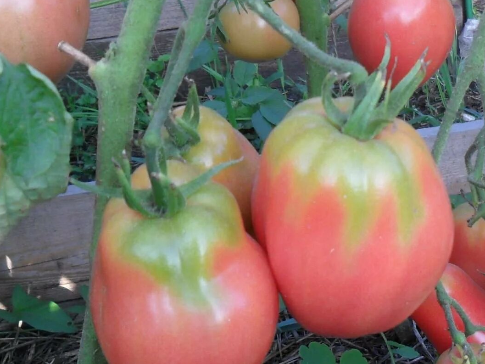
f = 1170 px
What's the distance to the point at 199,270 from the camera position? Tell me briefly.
The camera is 0.463 m from the point at 199,270.
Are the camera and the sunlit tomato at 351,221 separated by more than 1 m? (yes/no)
no
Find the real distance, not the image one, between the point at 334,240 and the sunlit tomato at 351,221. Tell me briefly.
~0.011 m
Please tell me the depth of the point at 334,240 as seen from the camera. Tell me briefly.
Approximately 0.458 m.
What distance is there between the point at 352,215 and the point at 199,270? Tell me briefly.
Close to 0.065 m.
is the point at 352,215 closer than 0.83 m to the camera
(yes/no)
yes
